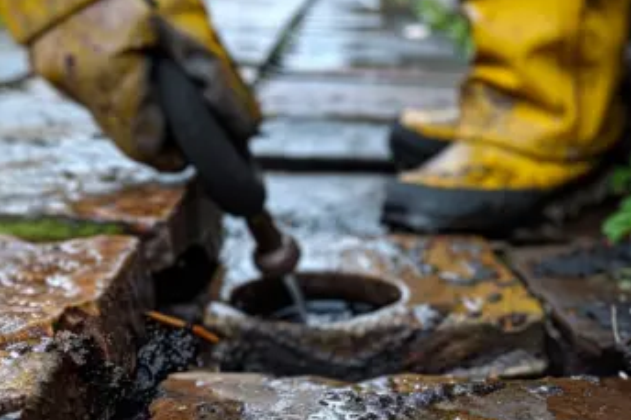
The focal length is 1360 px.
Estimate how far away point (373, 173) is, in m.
1.178
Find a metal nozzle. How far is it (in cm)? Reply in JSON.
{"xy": [272, 248], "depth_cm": 84.7}
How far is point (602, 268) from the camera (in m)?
0.899
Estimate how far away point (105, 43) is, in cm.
80.6
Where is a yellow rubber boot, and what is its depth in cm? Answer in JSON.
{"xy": [420, 136], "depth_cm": 107.1}
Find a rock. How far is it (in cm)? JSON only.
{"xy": [386, 310], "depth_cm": 82.0}
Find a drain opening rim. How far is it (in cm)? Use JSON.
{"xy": [316, 290], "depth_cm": 90.5}
